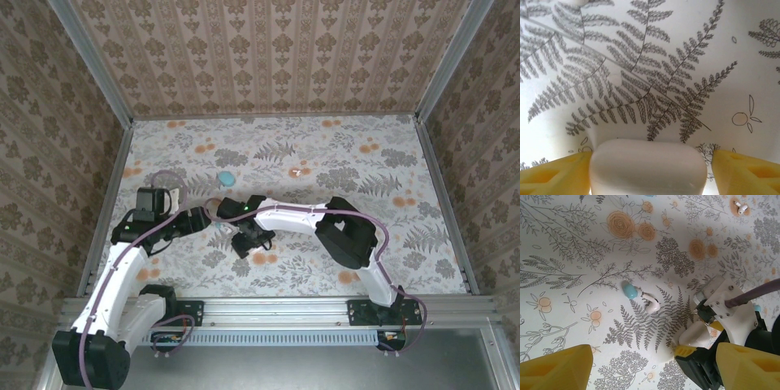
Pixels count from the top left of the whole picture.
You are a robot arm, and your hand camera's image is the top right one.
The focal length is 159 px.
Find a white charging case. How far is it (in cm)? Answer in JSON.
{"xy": [648, 166], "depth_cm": 7.4}
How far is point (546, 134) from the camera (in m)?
0.089
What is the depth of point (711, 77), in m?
0.076
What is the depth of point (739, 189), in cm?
6.7
